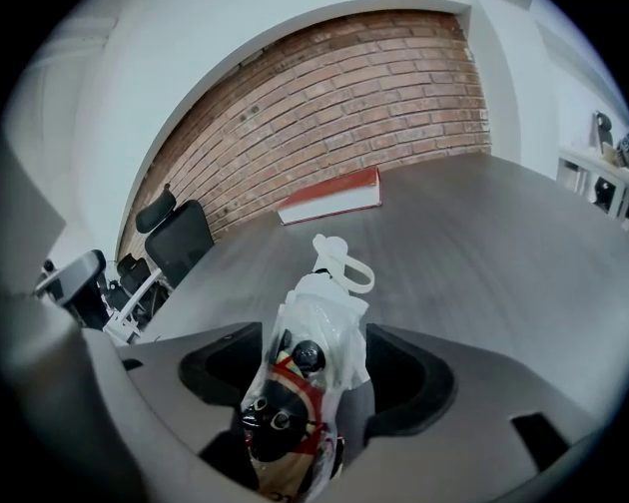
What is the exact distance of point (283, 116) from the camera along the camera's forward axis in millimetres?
511

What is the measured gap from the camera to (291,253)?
0.294m

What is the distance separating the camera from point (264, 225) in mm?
531

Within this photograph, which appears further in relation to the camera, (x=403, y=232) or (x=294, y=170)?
(x=294, y=170)

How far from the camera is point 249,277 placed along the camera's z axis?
0.289 meters

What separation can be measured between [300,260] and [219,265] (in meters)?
0.305

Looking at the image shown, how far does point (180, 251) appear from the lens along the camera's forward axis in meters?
0.722

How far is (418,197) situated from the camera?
0.859 ft

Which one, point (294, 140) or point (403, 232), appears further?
point (294, 140)

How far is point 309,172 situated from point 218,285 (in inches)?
23.65

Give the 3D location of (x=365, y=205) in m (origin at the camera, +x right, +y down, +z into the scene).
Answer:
(0.111, -0.100, 0.306)

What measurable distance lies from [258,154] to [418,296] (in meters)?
0.809

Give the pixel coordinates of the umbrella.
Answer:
(315, 327)

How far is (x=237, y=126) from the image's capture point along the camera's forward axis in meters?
0.545

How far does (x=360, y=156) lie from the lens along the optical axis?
0.577 meters

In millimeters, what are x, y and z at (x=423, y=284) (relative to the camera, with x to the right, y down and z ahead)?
(113, 35, 134)

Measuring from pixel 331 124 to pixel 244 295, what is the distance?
69.3 cm

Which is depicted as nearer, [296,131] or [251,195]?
[296,131]
